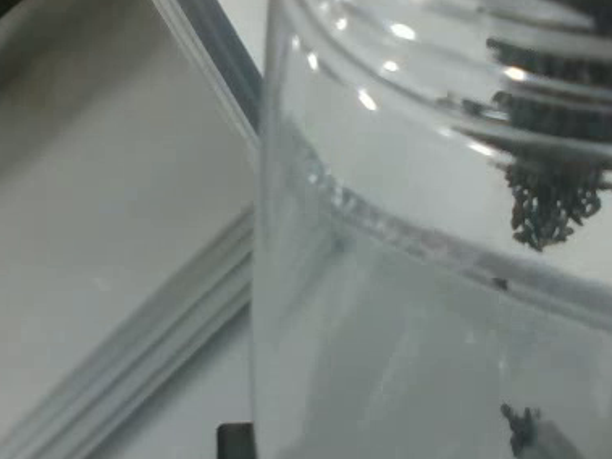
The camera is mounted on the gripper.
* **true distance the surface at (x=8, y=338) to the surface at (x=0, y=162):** 0.51 m.
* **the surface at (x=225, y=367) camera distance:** 1.03 m.
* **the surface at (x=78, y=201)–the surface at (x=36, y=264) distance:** 0.13 m.
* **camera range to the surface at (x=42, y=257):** 1.41 m.
